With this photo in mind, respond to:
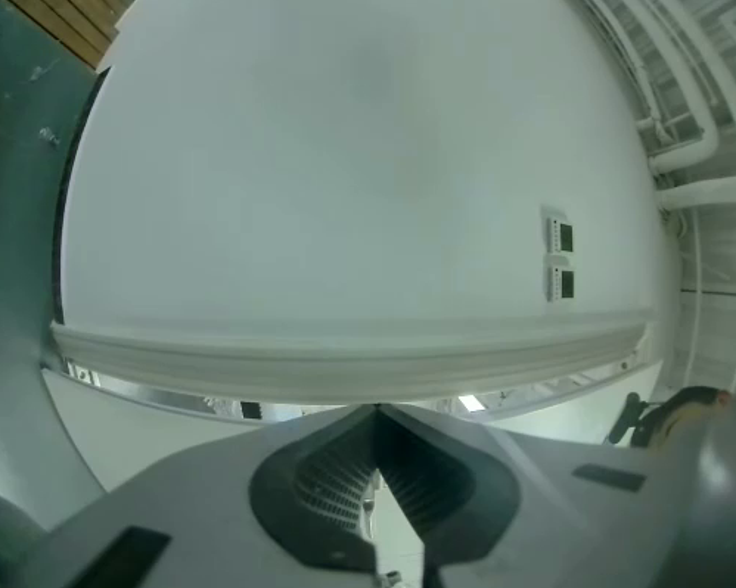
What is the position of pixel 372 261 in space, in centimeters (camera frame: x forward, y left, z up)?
(40.2, -0.8, 5.9)

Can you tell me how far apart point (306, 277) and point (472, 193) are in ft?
1.217

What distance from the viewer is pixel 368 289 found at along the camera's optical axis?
40.4 centimetres

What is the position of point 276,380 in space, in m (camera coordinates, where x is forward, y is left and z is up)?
(0.361, 0.161, -0.153)

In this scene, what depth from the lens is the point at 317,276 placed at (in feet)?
1.303

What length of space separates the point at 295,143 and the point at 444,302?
42.9 centimetres

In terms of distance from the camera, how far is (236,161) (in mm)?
372

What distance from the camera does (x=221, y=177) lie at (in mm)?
372

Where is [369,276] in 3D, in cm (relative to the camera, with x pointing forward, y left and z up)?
(40.3, -0.3, 3.2)

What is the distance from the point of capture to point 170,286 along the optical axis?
1.239 ft

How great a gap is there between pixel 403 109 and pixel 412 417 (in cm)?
53.6

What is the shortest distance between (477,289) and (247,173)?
51.2cm

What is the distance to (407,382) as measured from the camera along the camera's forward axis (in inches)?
14.68

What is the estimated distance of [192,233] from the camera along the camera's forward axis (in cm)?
37.5

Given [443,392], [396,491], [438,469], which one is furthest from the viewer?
[443,392]

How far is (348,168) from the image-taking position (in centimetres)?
38.8

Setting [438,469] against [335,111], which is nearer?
[438,469]

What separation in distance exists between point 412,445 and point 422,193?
0.420 metres

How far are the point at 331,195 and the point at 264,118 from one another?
9.24 inches

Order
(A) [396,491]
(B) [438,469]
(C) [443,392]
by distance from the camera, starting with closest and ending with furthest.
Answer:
(B) [438,469] → (A) [396,491] → (C) [443,392]

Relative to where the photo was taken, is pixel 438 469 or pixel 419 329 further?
pixel 419 329

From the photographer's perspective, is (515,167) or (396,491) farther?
(515,167)

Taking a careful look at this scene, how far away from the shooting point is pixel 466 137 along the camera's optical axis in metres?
0.398
